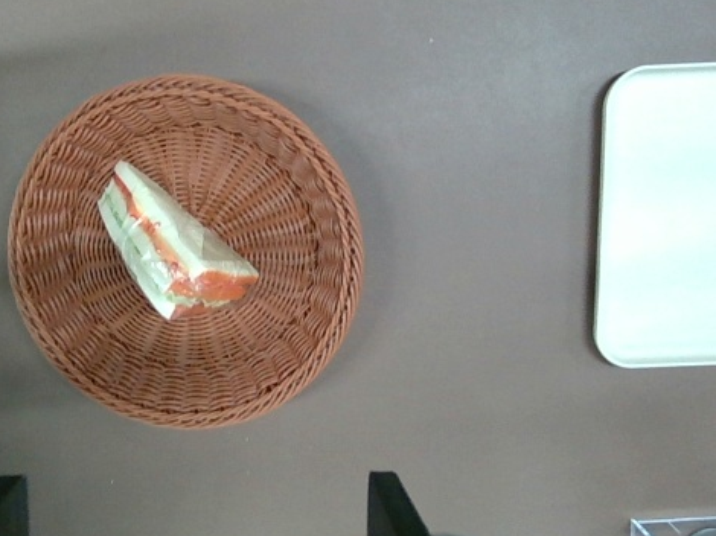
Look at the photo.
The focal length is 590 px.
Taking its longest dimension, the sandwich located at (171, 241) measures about 14 cm.
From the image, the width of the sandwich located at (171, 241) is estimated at 7 cm.
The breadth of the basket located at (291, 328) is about 29 cm.
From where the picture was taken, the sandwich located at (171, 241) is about 48 cm away.
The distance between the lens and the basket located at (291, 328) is 53 cm.
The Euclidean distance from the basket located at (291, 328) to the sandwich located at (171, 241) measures 13 cm.
